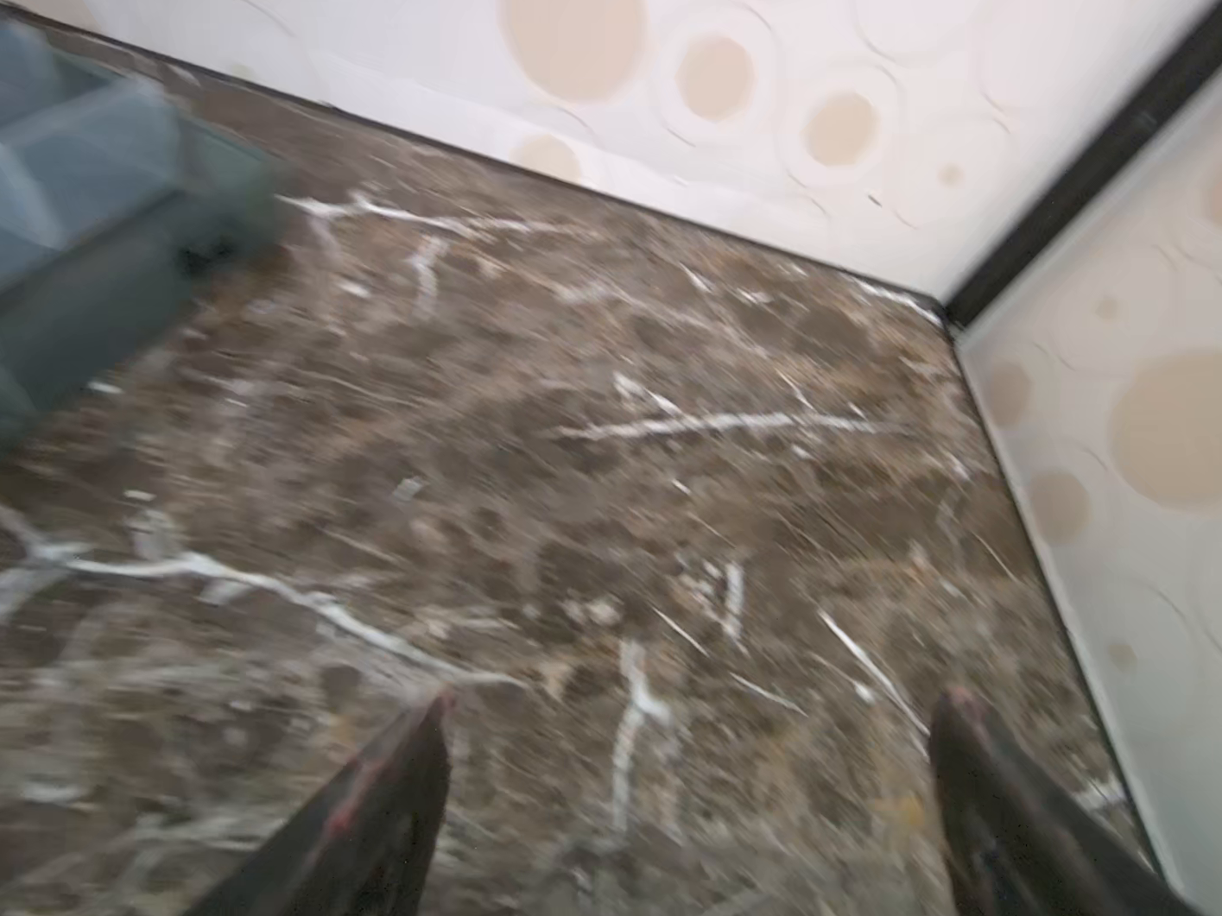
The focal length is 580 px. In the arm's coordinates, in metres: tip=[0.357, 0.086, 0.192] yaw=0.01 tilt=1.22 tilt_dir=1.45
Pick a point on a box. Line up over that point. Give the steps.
Box: pixel (85, 154)
Spot straight below the gripper: (537, 859)
Offset right in the picture: about -0.265 m
Offset up in the picture: about 0.237 m
Picture right, in the arm's axes = (cos(yaw), sin(yaw)) = (cos(0.01), sin(0.01)) = (1.000, 0.010)
Picture up, in the arm's axes = (-sin(yaw), cos(yaw)) = (-0.010, 1.000)
Move = offset right * picture right + offset up * picture up = -0.265 * (1.000, 0.010) + 0.237 * (-0.010, 1.000) = (-0.267, 0.234) m
New position = tip + move = (0.357, 0.086) + (-0.267, 0.234) = (0.090, 0.320) m
Distance to move = sqrt((-0.267)^2 + 0.234^2) = 0.355 m
Lined up before moving (within 0.02 m)? 0.355 >= 0.02, so no
